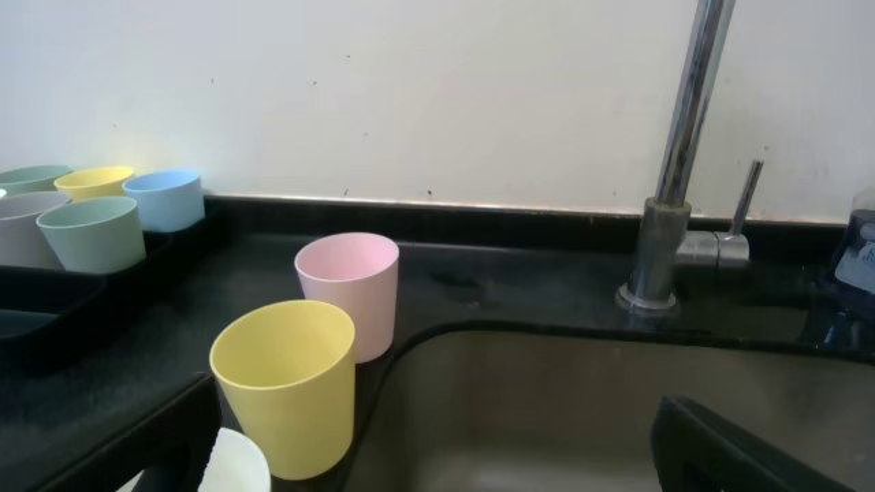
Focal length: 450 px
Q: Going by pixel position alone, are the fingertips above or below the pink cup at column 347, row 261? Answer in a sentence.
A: In the shot, the fingertips are below the pink cup at column 347, row 261.
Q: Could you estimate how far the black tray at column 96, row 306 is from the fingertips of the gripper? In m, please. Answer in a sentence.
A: The fingertips are 0.396 m from the black tray at column 96, row 306.
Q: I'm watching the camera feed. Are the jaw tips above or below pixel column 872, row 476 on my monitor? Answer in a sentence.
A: The jaw tips appear above pixel column 872, row 476 in the photo.
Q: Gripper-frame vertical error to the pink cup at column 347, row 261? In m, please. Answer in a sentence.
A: The up/down move of the end effector in its own frame that lines it up with the pink cup at column 347, row 261 is 0.105 m down.
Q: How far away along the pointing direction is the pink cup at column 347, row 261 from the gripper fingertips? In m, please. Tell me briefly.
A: Approximately 0.246 m.
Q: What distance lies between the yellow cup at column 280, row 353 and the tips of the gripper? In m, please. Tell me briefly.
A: Estimated at 0.208 m.
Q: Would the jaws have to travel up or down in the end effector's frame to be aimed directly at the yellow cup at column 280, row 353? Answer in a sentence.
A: In gripper coordinates, pointing straight at the yellow cup at column 280, row 353 requires the gripper to move down.
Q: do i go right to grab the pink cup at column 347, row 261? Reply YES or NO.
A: NO.
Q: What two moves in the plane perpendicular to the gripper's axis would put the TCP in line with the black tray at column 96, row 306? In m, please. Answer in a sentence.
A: The alignment correction needed for the black tray at column 96, row 306 in the tool frame is 0.289 m left and 0.142 m down.
